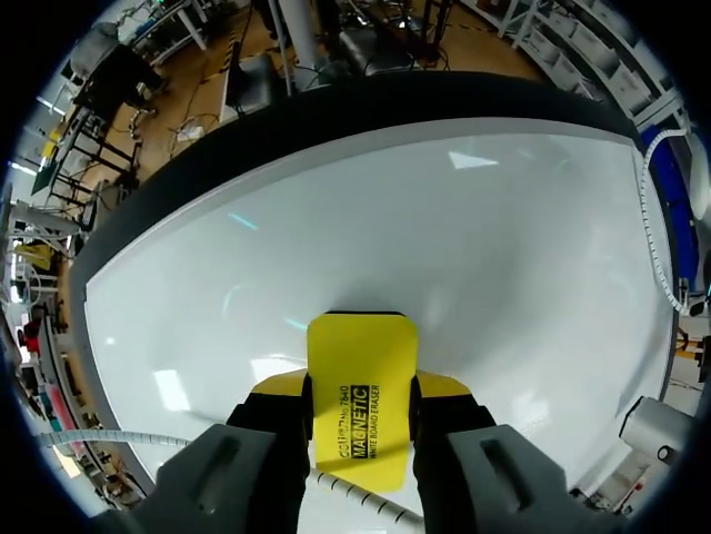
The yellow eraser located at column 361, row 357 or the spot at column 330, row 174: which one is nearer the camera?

the yellow eraser located at column 361, row 357

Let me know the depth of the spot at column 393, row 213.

12.8 centimeters

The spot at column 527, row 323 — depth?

12.0 centimeters

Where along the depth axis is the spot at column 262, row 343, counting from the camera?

12.7 centimeters

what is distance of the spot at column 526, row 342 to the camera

11.9 centimeters

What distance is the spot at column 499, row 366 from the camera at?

11.9 centimeters

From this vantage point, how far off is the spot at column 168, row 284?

13.3 centimeters

